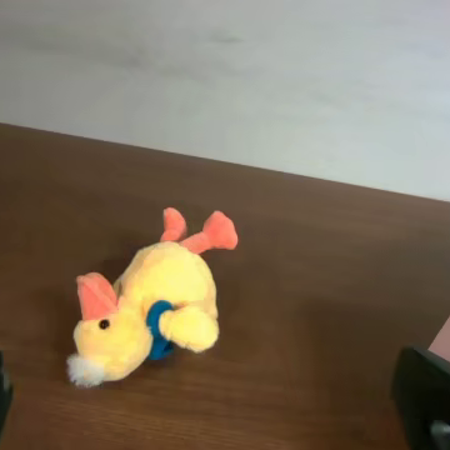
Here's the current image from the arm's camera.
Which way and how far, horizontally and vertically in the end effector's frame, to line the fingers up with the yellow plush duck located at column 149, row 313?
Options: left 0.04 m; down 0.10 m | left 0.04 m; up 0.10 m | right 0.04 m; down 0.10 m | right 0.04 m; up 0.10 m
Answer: left 0.04 m; down 0.10 m
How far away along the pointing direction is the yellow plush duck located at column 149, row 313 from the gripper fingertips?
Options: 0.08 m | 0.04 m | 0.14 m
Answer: 0.14 m
